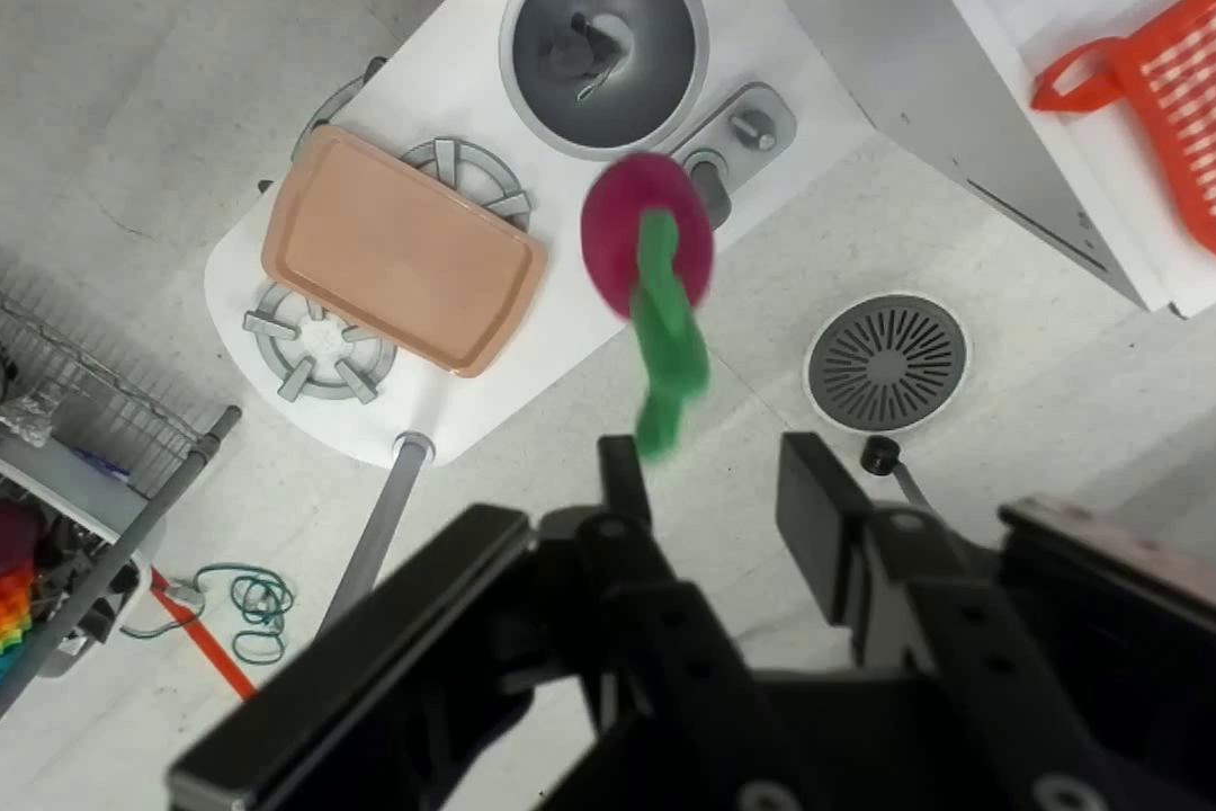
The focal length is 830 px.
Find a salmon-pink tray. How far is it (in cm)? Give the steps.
Pixel: (404, 249)
Opposite edges: (280, 188), (520, 323)
Span in the image = √((520 - 280)² + (323 - 188)²) = 275 px
Real span ≈ 22.7 cm
Depth = focal length · real span / span in the image = 830 · 22.7 / 275 = 68.5 cm
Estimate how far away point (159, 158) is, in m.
1.155
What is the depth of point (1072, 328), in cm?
115.6
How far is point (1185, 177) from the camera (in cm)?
29.2
